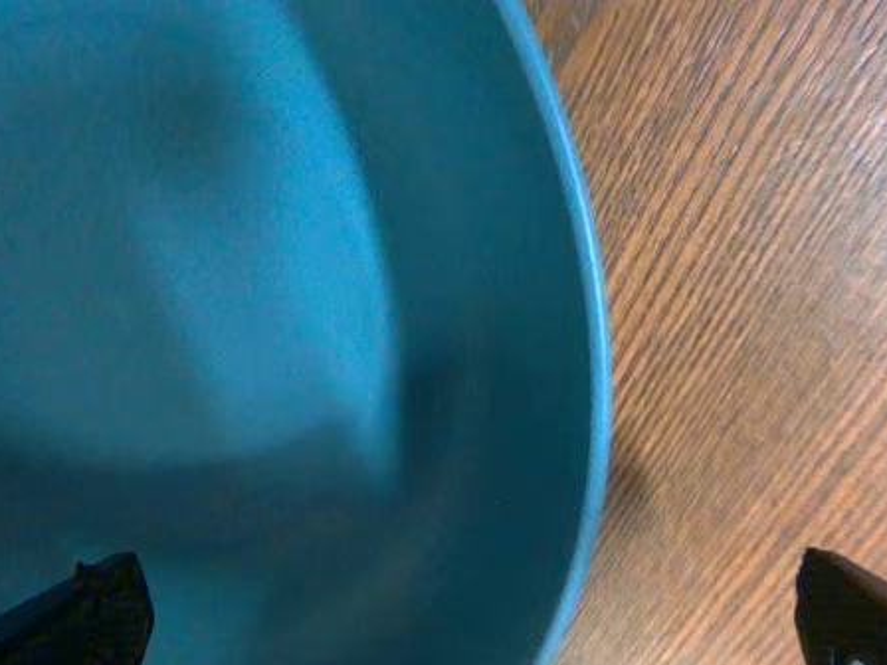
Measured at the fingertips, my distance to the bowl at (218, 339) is 0.076 m.
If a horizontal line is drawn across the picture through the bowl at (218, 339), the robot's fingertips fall below it.
